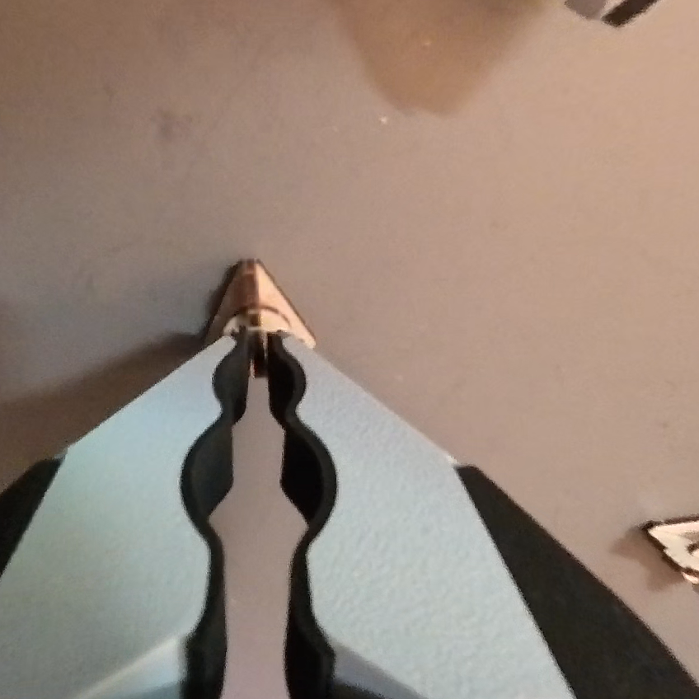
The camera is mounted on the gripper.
Prompt: Based on this photo, what's the distance between the point at [199, 691] and the point at [391, 444] in m? Round it.
Response: around 0.04 m

Prompt: depth from camera for the point at [199, 691]
(Unit: m) Round it.
Response: around 0.07 m

Prompt: What's the distance to the point at [264, 184] from the camera position in m? Round it.
Response: around 0.15 m

Prompt: Out of the point at [403, 548] and the point at [576, 219], which one is the farther away?
Response: the point at [576, 219]

Prompt: Camera-to-point at [103, 541] range in m? Round it.
Response: around 0.08 m

Prompt: Estimate the camera's range to the point at [514, 623]. (Unit: m) Round it.
Response: around 0.07 m

